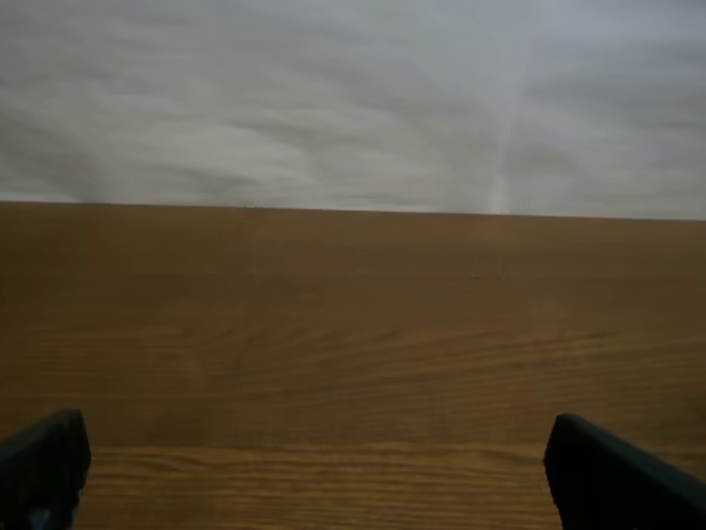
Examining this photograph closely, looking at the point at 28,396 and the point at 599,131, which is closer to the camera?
the point at 28,396

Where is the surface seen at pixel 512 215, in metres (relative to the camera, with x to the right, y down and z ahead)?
(0.218, -0.068, 0.679)

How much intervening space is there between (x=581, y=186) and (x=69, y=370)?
0.65m

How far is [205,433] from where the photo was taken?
306 millimetres

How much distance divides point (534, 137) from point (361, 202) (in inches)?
9.26

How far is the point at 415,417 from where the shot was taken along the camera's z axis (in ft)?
1.11

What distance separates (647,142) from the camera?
0.65 m

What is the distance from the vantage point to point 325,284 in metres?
0.48

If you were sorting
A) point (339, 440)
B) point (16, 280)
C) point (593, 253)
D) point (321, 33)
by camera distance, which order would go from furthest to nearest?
point (593, 253), point (321, 33), point (16, 280), point (339, 440)

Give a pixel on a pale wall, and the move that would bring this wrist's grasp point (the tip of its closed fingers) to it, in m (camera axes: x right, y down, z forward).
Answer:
(322,90), offset (-0.029, -0.246, 0.476)

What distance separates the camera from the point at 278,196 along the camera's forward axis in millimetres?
633

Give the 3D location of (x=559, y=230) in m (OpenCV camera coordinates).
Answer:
(0.267, -0.045, 0.645)

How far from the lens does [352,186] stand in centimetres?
63.7

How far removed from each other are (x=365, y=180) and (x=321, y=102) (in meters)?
0.12

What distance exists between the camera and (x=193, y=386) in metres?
0.34

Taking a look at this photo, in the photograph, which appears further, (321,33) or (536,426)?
(321,33)

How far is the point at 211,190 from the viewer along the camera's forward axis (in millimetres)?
618

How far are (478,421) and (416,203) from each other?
1.225 feet
